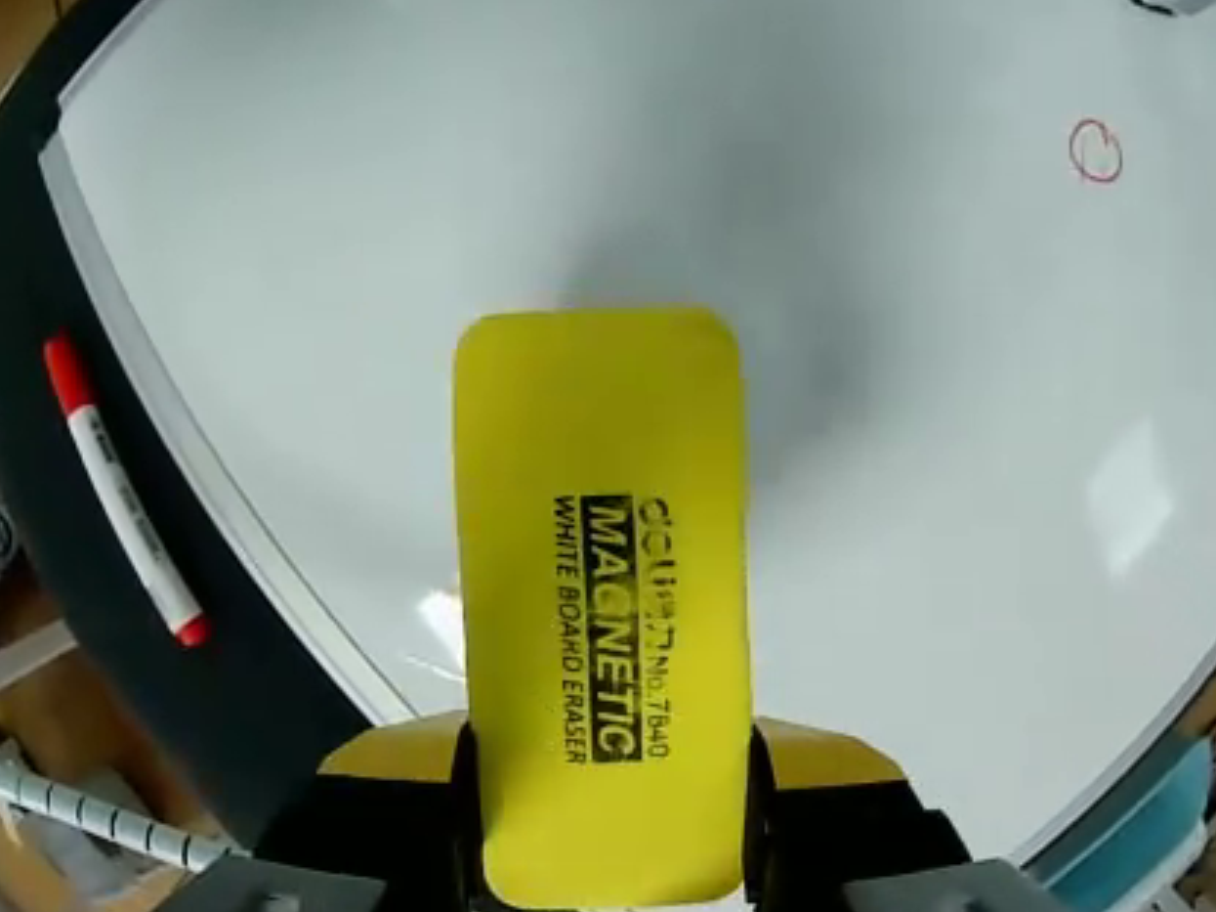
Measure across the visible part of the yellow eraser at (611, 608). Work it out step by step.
Physical size ≈ 4.1 cm
Endpoints: (468, 613), (746, 604)
Size in the image = √((746 − 468)² + (613 − 604)²) = 278 px
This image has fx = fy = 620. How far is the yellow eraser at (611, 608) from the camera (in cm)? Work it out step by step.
Distance from the camera = focal length × physical size ÷ size in the image = 620 × 4.1 ÷ 278 = 9.1 cm
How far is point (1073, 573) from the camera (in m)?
0.193
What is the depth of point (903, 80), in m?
0.171
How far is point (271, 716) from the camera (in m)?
0.205
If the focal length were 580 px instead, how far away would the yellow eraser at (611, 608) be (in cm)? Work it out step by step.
Distance from the camera = focal length × physical size ÷ size in the image = 580 × 4.1 ÷ 278 = 8.6 cm
